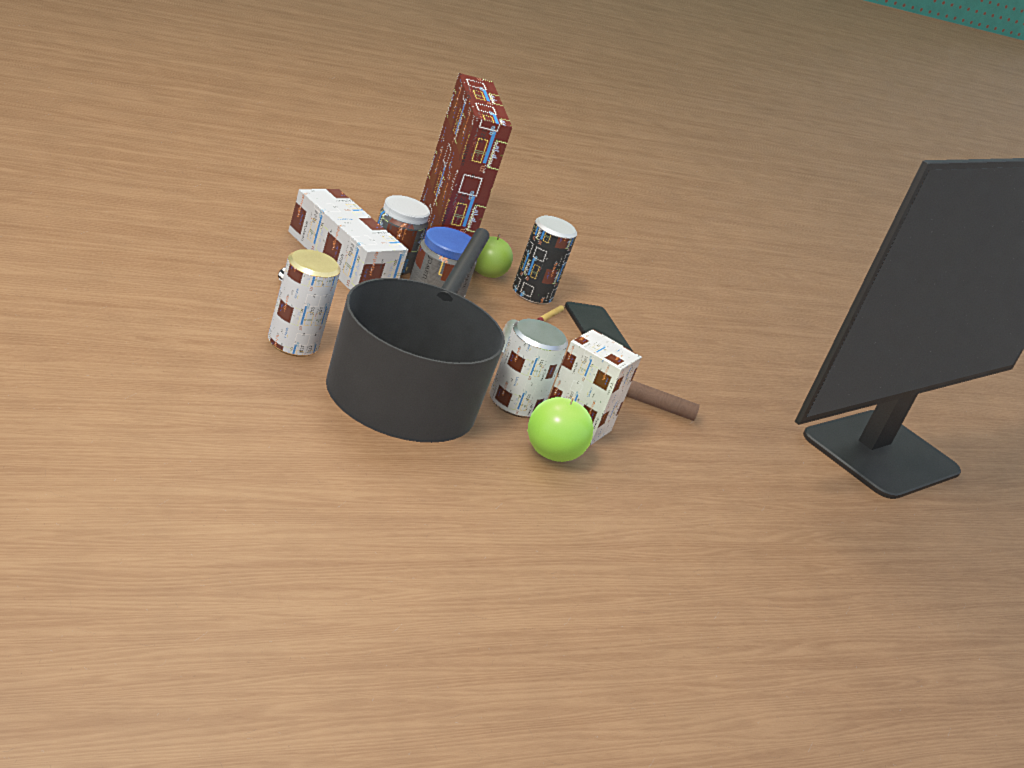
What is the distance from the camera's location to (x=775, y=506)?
1.747 meters

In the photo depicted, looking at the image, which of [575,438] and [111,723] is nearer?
[111,723]

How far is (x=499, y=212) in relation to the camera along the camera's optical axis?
232.0 cm

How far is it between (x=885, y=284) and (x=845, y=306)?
0.821 metres

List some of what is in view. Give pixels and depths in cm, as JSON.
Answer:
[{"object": "box", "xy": [597, 378], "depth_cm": 169.7}]

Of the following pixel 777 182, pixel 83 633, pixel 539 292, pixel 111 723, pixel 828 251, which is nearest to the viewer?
pixel 111 723

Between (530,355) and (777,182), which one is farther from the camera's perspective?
(777,182)

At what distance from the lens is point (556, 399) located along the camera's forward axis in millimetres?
1656

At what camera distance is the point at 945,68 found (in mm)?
4857

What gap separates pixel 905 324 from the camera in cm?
175.7

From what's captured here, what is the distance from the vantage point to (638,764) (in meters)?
1.253

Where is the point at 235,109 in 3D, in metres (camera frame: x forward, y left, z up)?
(2.345, 0.483, 0.479)

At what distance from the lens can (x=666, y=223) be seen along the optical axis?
8.322 ft

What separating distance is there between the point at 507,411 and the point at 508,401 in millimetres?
14

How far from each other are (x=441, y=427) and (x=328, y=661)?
431 mm

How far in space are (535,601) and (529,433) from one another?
29.2 cm

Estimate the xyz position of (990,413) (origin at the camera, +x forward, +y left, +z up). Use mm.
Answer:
(2240, -798, -49)

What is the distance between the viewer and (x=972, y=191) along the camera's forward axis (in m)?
1.663
